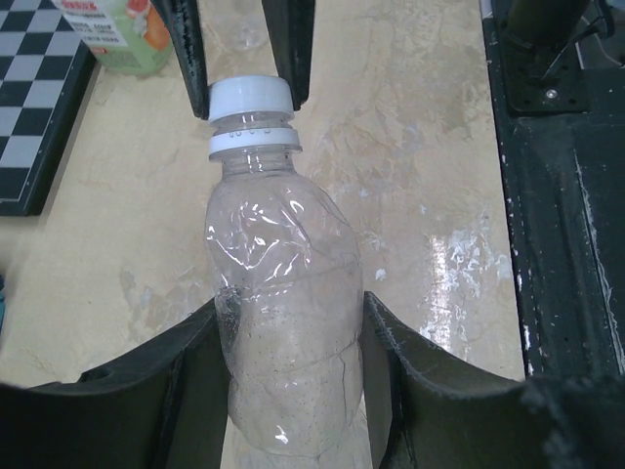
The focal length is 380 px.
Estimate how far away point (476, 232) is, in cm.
32.3
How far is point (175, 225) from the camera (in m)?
0.351
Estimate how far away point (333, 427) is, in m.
0.109
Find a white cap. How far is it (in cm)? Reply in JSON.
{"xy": [248, 93], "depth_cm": 11.4}
